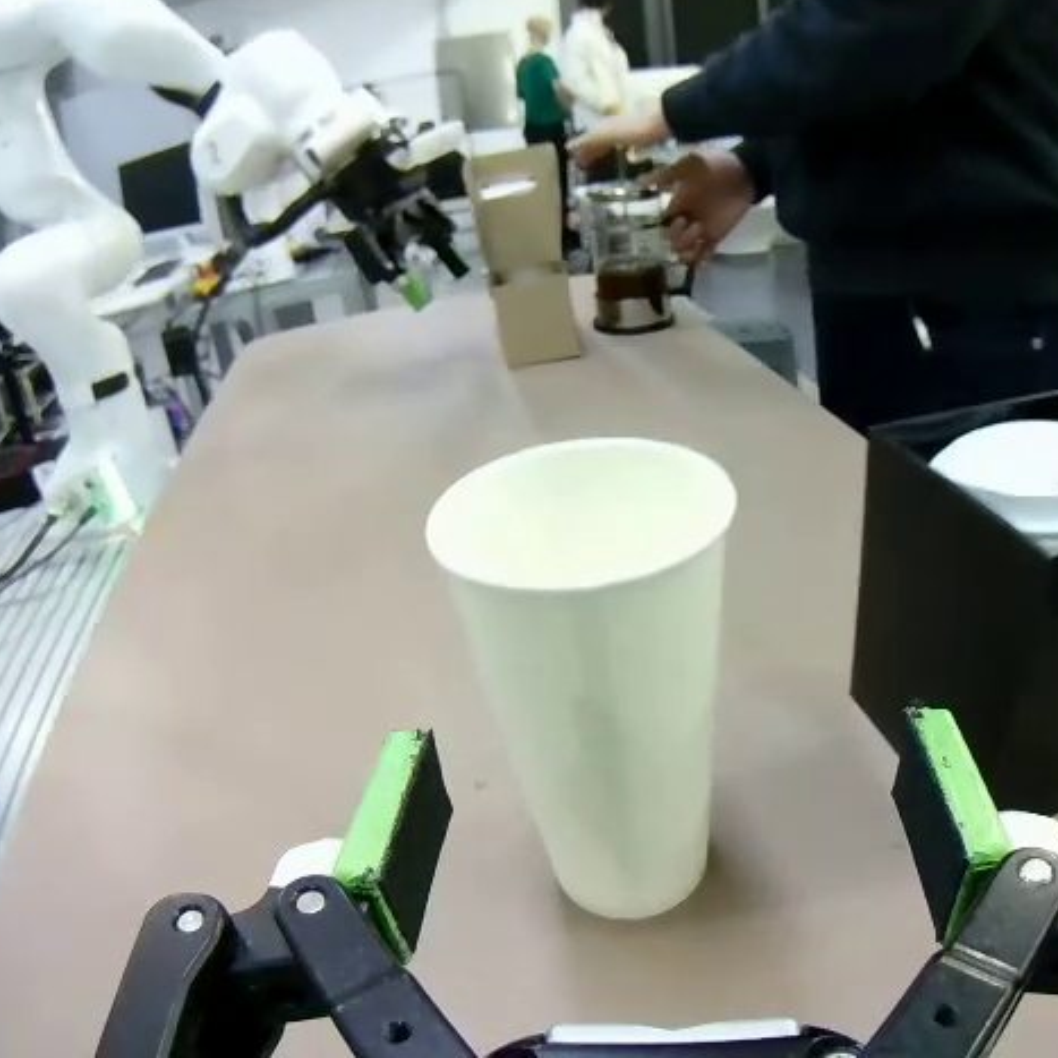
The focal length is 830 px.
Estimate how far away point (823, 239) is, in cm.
75.1
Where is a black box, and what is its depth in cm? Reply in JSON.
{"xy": [1038, 628], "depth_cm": 24.5}
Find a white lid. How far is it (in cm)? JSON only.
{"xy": [1043, 476], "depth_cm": 27.1}
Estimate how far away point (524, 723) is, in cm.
23.0
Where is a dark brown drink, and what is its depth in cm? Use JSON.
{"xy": [633, 309], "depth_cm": 93.4}
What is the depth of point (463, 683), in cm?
42.4
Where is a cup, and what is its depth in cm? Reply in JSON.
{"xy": [596, 653], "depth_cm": 20.9}
